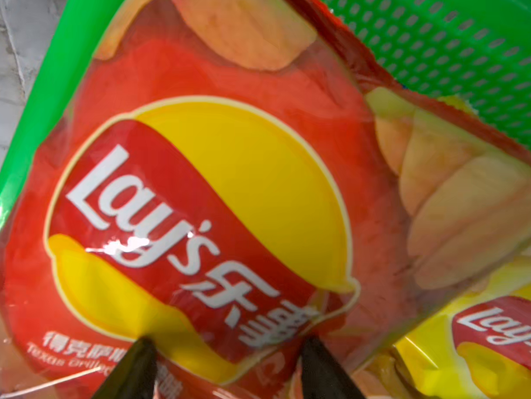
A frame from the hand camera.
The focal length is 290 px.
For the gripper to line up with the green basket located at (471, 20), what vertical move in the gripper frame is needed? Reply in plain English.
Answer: Move 9.1 cm up.
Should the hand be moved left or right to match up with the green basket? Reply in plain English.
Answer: The answer is right.
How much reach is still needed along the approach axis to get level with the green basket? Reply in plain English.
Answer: I'd say 7.6 cm.
